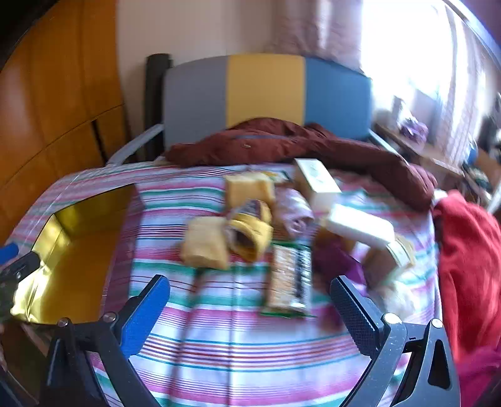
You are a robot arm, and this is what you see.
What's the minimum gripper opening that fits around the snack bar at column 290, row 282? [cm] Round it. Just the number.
5
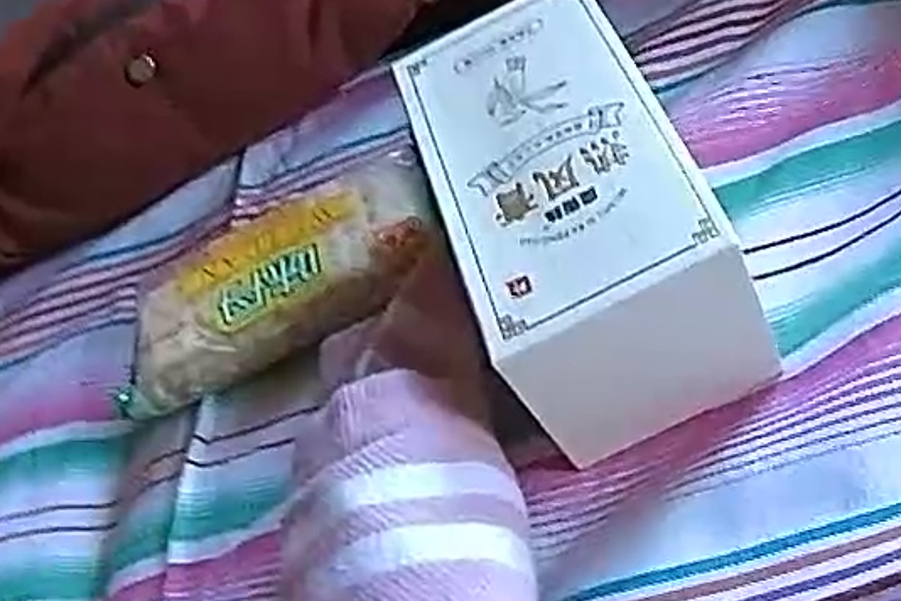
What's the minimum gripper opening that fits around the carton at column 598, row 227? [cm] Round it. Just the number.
5
